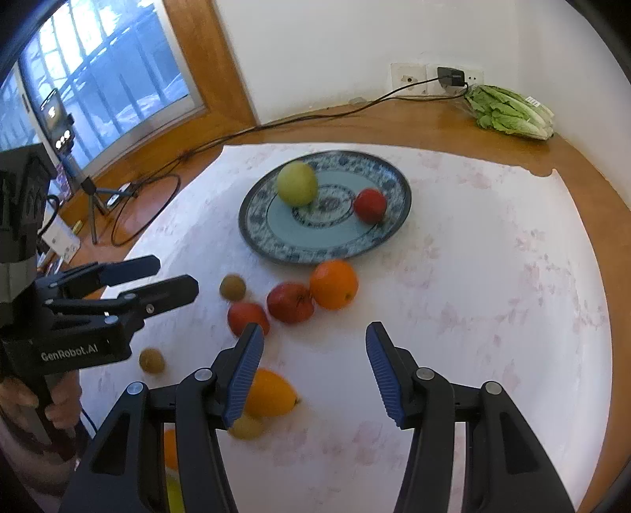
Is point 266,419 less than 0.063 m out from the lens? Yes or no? No.
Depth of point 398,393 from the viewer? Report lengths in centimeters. Approximately 6.9 cm.
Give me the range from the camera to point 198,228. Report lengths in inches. About 11.0 in.
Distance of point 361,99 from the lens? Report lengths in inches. The depth is 18.1 in.
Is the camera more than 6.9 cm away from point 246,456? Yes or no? Yes.
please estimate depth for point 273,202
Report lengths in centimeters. Close to 26.4 cm.
